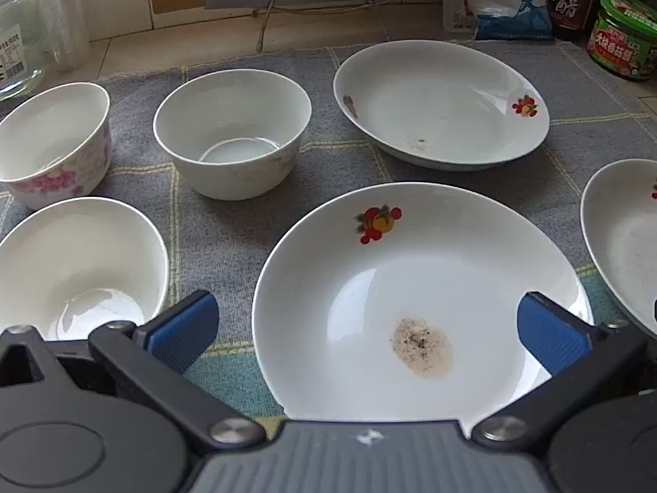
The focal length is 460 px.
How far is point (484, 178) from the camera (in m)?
0.343
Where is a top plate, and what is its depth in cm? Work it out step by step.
Pixel: (440, 104)
Opposite edges: (333, 85), (548, 125)
Apparent size = sqrt((548 - 333)^2 + (125 - 85)^2) = 219 px
Actual size: about 17.8 cm
Distance from the camera = focal length * actual size / apparent size = 460 * 17.8 / 219 = 37.4 cm
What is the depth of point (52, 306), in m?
0.211
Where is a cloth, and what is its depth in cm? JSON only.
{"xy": [567, 160], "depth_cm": 36.8}
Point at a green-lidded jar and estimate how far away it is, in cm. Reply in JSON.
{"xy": [628, 37], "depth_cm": 46.5}
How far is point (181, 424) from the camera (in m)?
0.061
